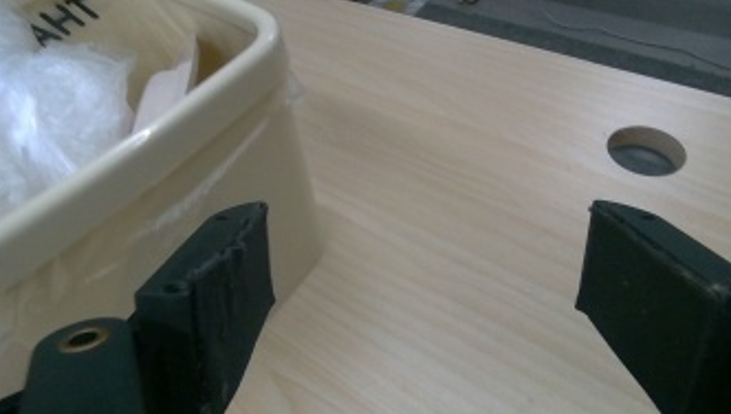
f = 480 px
<question>From the camera's viewpoint, is the spot at pixel (714, 62) closer in than the bin at pixel (190, 111)?</question>
<answer>no</answer>
<question>the depth at the spot at pixel (60, 247)?</question>
<answer>around 15.3 centimeters</answer>
<question>How far away does the spot at pixel (67, 355) sit from the point where this was shot?</question>
<answer>around 6.1 centimeters</answer>
